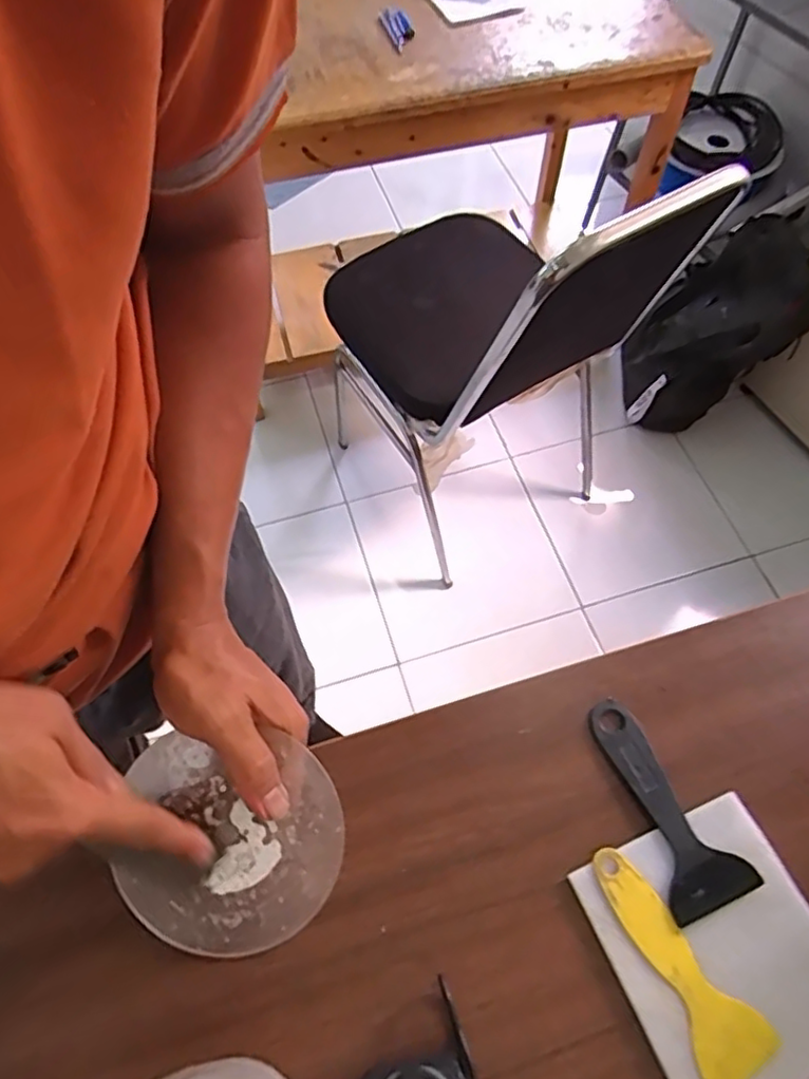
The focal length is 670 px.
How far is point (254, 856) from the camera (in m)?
0.39
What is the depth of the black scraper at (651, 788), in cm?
42.5
